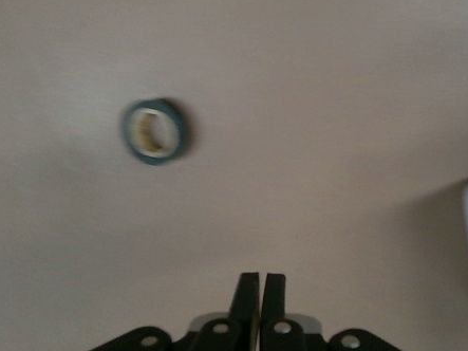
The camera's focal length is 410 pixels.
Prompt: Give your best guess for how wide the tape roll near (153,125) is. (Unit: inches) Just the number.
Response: 2.1

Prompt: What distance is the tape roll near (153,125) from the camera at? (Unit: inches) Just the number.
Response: 13.2

